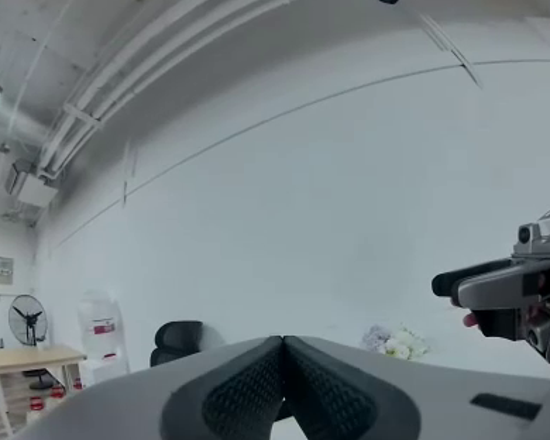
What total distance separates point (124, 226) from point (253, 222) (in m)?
1.222

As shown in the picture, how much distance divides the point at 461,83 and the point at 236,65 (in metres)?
1.402

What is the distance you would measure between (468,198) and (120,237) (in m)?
2.209

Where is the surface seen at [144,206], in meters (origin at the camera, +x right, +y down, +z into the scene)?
(-0.963, -0.107, 1.449)

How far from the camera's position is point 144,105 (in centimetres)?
183.8

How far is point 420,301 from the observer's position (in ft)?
2.137

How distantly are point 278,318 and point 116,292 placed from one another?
1433 millimetres

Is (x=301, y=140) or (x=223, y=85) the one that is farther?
(x=223, y=85)

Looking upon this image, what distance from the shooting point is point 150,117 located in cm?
171.4

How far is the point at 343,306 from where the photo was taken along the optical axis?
2.519ft

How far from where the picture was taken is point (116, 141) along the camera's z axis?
1.959 m

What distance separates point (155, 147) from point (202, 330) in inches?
54.94

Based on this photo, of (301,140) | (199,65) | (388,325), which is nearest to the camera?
(388,325)

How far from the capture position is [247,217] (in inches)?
40.79

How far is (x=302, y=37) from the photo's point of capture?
1169 mm

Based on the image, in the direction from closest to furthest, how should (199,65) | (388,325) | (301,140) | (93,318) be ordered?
(388,325) < (301,140) < (93,318) < (199,65)

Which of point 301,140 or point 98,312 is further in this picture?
point 98,312

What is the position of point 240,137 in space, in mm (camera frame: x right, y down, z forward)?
(-197, -469, 1167)

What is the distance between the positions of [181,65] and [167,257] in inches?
70.92

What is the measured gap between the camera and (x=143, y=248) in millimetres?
1366

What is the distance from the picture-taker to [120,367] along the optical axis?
120.2cm

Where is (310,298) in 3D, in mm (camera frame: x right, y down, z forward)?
(146, 322, 828)

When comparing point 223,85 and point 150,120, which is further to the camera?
point 150,120
